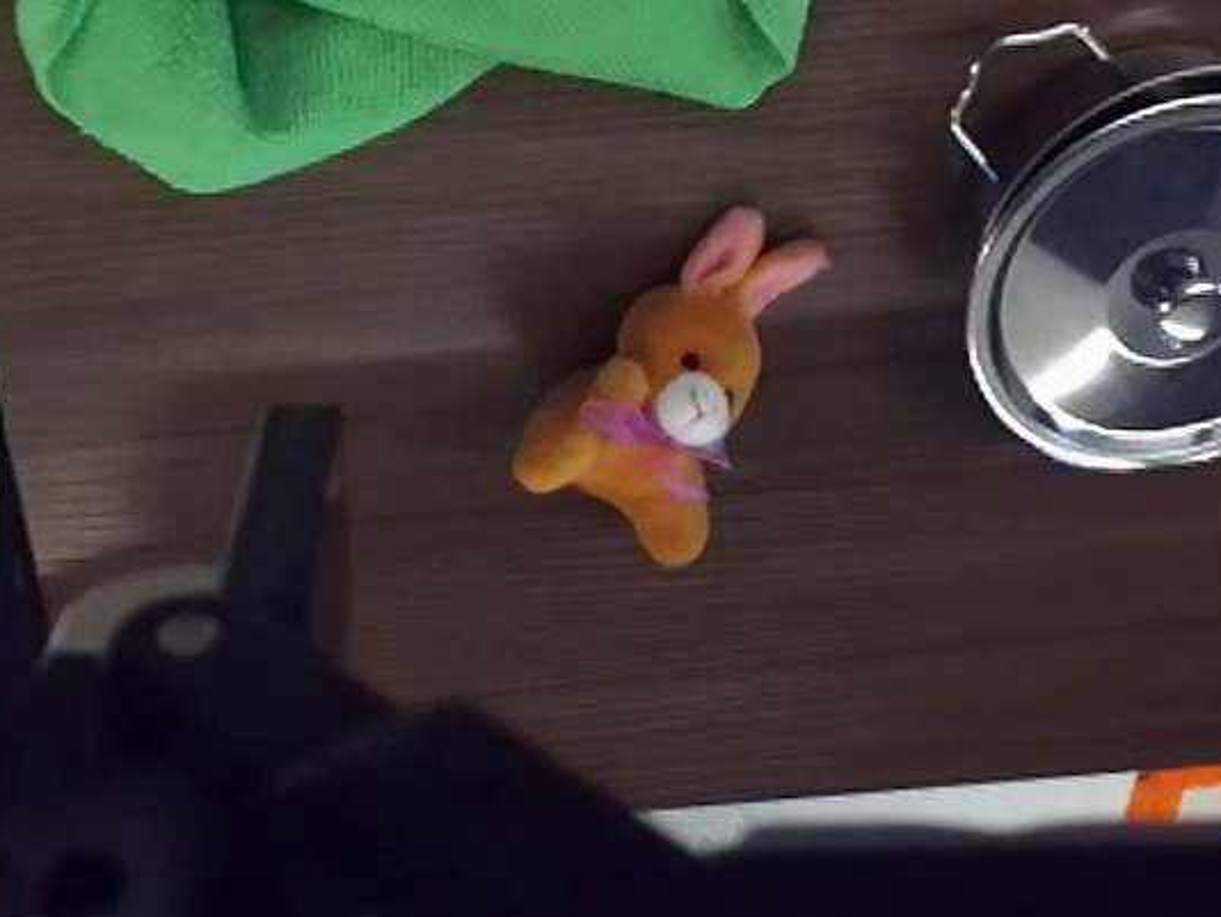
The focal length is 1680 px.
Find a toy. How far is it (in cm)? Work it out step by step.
Location: (629, 426)
Opposite edges: (607, 503), (757, 212)
Size in the image = √((757 - 607)² + (503 - 212)²) = 327 px
True size ≈ 7.9 cm
Distance from the camera = focal length × true size / size in the image = 1680 × 7.9 / 327 = 40.6 cm
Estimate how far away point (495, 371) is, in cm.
43.0
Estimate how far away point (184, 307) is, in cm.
41.7
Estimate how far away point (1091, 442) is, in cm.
39.7
